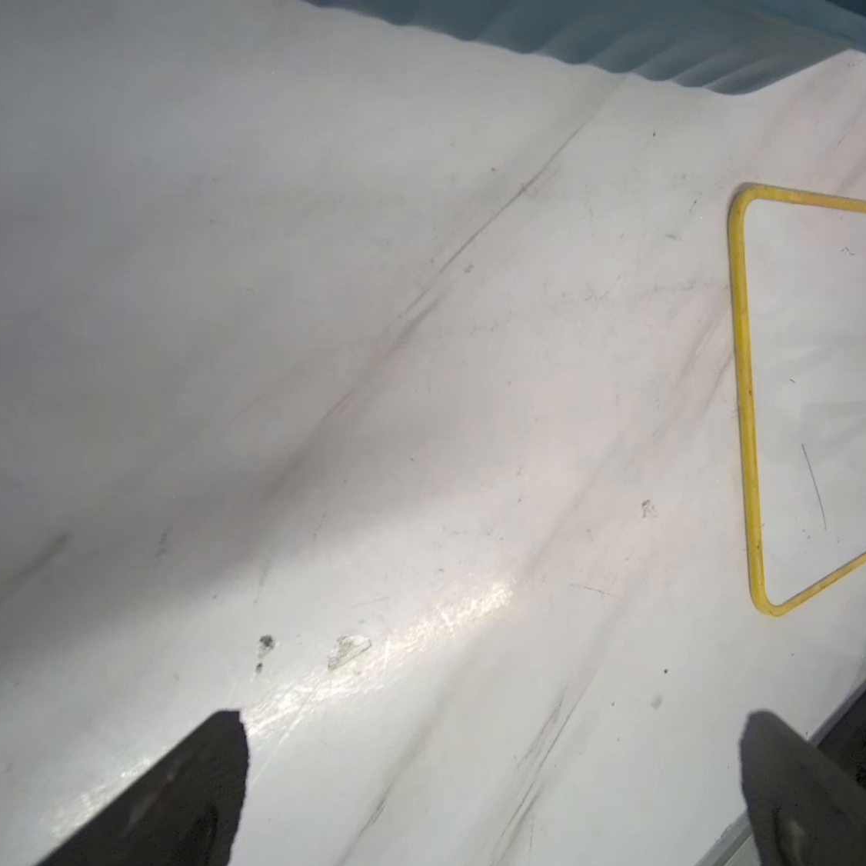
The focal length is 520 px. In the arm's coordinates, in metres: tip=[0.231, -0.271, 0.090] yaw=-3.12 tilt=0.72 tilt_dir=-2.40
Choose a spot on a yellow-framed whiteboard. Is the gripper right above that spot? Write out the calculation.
Yellow-framed whiteboard: pixel (854, 384)
Going straight down, the gripper lands at: (363, 621)
Offset right in the picture ≈ 0.314 m
Offset up in the picture ≈ 0.082 m
Picture right, in the arm's axes = (cos(yaw), sin(yaw)) = (cos(-3.12), sin(-3.12)) = (-1.000, -0.022)
Picture up, in the arm's axes = (-sin(yaw), cos(yaw)) = (0.022, -1.000)
Move = offset right × picture right + offset up × picture up = 0.314 × (-1.000, -0.022) + 0.082 × (0.022, -1.000) = (-0.312, -0.089) m
Goal = tip + move = (0.231, -0.271) + (-0.312, -0.089) = (-0.081, -0.360) m
Length of the move = √((-0.312)² + (-0.089)²) = 0.324 m
Lined up (within 0.02 m)? 0.324 ≥ 0.02, so no
